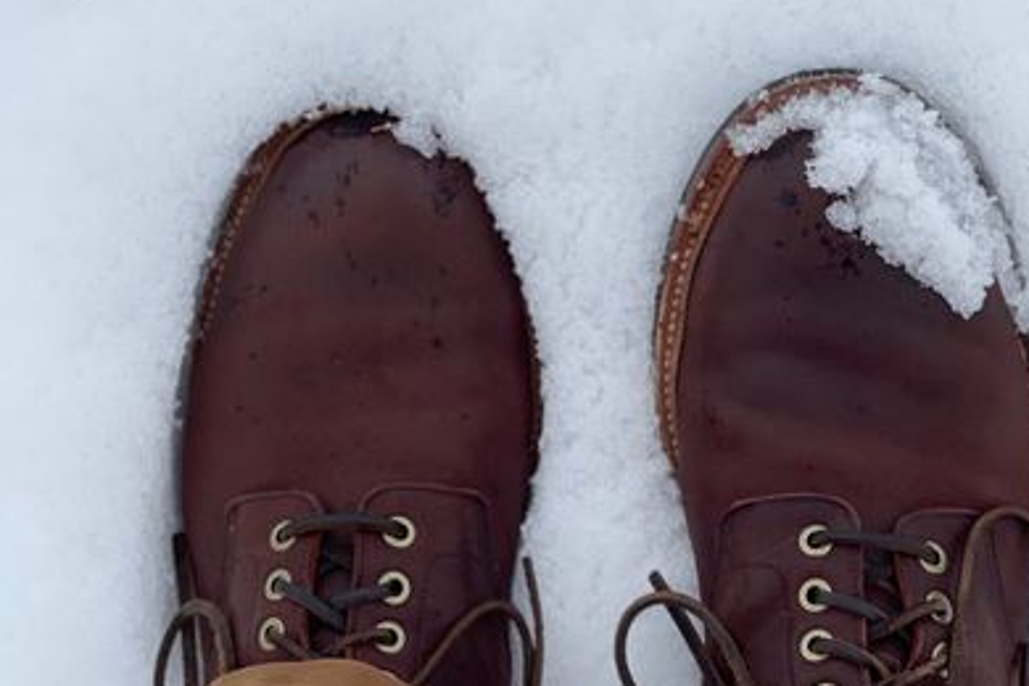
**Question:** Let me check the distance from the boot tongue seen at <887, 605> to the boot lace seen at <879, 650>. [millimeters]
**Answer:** 15 millimeters

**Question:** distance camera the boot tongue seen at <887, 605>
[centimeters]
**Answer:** 67.1 centimeters

